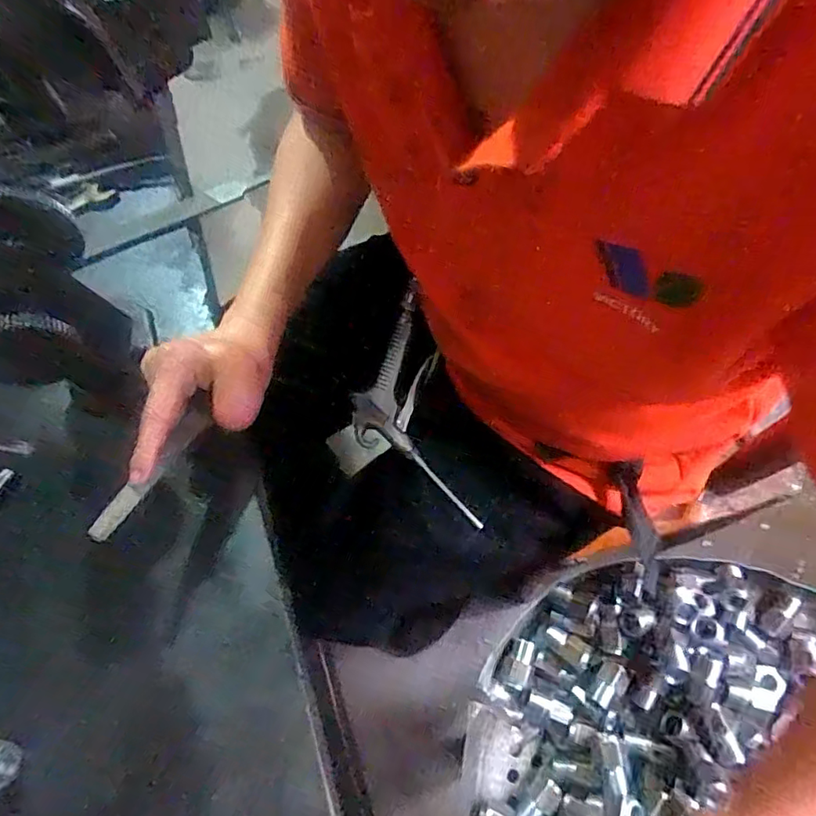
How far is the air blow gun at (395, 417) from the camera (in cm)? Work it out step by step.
Edge pixels: (412, 281), (478, 530)
True span ≈ 24.4 cm
Span in pixels = √((478 − 412)² + (530 − 281)²) = 258 px
Focal length ≈ 540 px
Depth = focal length × true span ÷ span in pixels = 540 × 24.4 ÷ 258 = 51.1 cm
